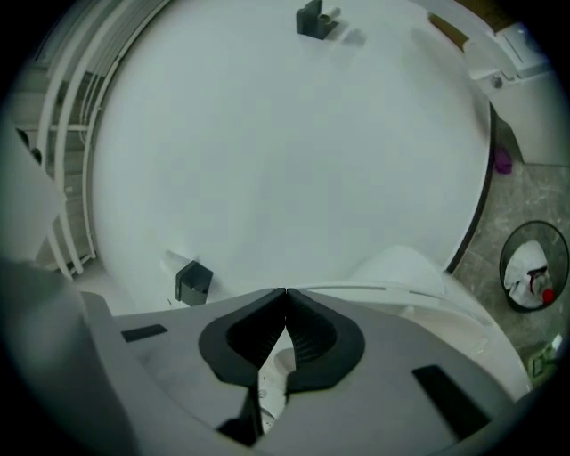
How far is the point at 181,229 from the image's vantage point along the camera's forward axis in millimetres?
450

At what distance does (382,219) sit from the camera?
0.36 metres

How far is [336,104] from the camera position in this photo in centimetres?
29.9

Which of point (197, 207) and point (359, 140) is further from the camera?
point (197, 207)

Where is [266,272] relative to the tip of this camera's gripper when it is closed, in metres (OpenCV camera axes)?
(-0.058, 0.122, 0.346)

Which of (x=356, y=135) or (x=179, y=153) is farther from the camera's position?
(x=179, y=153)

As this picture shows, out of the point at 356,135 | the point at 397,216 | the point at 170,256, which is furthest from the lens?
the point at 170,256

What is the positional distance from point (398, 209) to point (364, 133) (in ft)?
0.84

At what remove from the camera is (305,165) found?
1.161ft

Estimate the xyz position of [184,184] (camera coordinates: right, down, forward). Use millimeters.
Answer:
(-358, -136, 406)

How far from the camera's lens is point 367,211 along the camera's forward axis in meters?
0.36

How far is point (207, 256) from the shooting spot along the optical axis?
18.26 inches

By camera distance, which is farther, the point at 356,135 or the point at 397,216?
the point at 397,216

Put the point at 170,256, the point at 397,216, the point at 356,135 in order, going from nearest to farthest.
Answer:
1. the point at 356,135
2. the point at 397,216
3. the point at 170,256

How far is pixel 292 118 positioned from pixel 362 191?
11.40 inches

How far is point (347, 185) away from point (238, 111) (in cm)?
39.8

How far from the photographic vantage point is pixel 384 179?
336mm

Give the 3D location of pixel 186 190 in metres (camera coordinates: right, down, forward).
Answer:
(-0.350, -0.117, 0.409)

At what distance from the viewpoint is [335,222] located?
0.38 m

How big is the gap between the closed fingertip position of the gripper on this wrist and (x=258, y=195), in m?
0.32

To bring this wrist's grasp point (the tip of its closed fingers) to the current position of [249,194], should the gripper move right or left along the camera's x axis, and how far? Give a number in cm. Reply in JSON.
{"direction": "left", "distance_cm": 9.9}

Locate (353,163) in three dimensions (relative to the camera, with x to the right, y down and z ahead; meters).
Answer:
(0.191, -0.168, 0.338)

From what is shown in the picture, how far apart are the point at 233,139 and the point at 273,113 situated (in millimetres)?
141

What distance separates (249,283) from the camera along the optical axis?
0.47 m

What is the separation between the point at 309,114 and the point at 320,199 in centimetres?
24.6

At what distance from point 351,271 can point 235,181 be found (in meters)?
0.48

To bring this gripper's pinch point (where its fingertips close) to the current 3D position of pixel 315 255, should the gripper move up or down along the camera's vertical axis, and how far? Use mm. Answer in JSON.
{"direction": "down", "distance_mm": 49}
